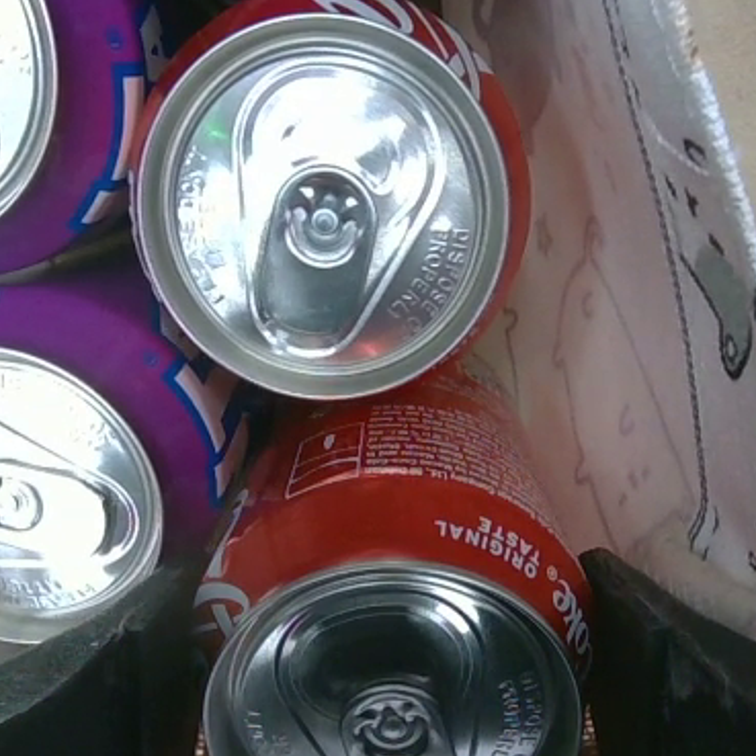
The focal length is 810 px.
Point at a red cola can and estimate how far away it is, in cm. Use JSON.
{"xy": [332, 179], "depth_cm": 11.4}
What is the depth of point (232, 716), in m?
0.11
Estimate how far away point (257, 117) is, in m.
0.11
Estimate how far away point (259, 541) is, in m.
0.11
